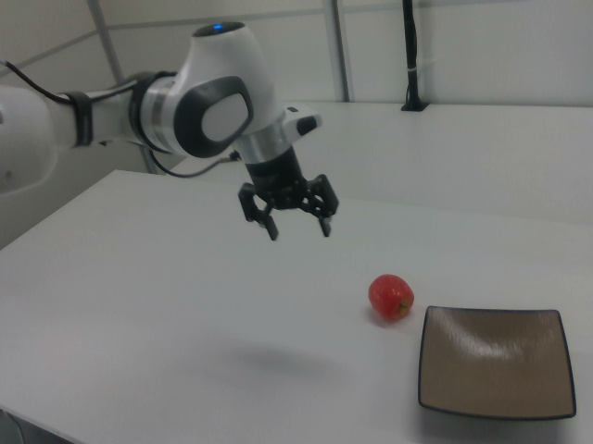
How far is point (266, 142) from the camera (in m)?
0.756
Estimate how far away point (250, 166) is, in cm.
79.6
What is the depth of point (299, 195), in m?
0.836
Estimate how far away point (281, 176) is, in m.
0.796
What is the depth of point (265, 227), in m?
0.899
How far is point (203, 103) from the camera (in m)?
0.655
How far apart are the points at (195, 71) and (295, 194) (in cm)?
24.7
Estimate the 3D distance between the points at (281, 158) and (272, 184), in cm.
4.0
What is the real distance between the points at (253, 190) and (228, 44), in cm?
24.7
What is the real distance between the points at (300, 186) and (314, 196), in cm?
4.3
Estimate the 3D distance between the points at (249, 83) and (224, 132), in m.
0.077
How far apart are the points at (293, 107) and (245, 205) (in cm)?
17.5
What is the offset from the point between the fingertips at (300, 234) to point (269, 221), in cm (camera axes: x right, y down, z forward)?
-5.1, -2.1, -0.3
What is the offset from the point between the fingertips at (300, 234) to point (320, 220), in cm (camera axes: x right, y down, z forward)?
2.9, -2.2, -4.6
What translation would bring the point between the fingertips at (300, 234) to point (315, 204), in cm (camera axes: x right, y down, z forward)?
2.2, -4.6, -4.0
